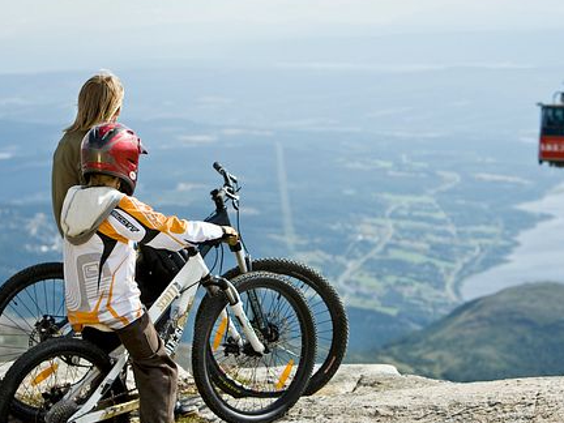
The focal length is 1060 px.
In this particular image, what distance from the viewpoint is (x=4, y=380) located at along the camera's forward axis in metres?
8.33

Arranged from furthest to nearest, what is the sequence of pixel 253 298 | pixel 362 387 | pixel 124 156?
pixel 362 387 → pixel 253 298 → pixel 124 156

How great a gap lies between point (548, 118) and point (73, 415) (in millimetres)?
49530

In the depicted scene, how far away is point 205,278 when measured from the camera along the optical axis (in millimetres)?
9747

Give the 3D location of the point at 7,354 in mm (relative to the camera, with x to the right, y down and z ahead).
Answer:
(-2812, 1463, 10861)

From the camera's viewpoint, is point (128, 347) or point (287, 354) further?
point (287, 354)

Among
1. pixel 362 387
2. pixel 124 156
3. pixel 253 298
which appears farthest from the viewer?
pixel 362 387

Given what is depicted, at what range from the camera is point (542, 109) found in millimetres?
55958

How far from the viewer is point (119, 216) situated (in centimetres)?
859

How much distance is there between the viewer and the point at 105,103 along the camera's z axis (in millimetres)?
9236

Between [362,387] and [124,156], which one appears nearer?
[124,156]

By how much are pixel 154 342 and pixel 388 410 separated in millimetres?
2671

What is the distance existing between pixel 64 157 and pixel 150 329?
1.87 metres

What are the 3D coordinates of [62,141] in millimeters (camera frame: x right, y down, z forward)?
(-1995, -633, 9665)

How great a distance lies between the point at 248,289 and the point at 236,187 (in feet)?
3.21

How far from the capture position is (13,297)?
10427mm

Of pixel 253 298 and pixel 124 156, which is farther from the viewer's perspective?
pixel 253 298

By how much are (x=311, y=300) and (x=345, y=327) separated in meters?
0.48

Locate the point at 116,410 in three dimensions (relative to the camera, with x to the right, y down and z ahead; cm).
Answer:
(-140, 169, 898)

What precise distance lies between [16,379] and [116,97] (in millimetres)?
2571

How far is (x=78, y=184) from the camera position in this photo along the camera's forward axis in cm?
956

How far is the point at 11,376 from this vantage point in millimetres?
8309

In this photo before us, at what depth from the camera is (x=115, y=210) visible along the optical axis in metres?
8.59
